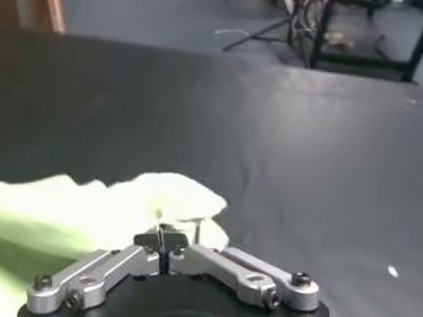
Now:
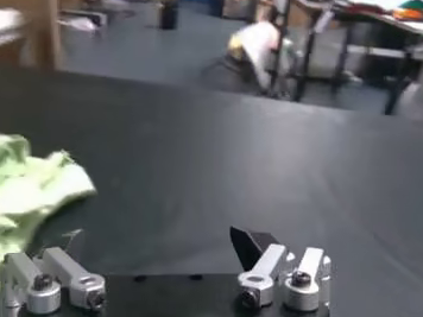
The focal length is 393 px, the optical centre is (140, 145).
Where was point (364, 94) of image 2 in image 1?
[403, 17]
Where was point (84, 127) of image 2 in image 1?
[36, 104]
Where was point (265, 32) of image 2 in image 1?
out of view
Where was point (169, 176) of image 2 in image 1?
[105, 164]
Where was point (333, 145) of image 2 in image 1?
[295, 122]
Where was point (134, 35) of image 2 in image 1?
out of view
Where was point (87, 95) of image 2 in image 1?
[49, 61]
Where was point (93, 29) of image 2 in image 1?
out of view
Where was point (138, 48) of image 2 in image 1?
out of view
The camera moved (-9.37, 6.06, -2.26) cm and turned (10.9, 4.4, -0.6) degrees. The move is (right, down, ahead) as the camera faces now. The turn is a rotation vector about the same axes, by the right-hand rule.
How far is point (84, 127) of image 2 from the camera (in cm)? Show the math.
In image 1: (36, 104)
Lens distortion: small
With the camera's turn undone = (36, 104) rotated by (-10.9, -4.4, 0.6) degrees = (3, 178)
Parallax in x = 3 − 84 = -81 px
Pixels from centre = 3 − 140 = -137 px
Depth = (focal length × move right − pixels from centre × move ahead) / parallax = (393 × (-9.37) − (-137) × (-2.26)) / (-81) = (-3682.41 − 309.62) / (-81) = -3992.03 / (-81) = 49.3 cm
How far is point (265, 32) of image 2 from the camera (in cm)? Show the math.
In image 1: out of view, so can't triangulate
Depth ≈ 322.3 cm
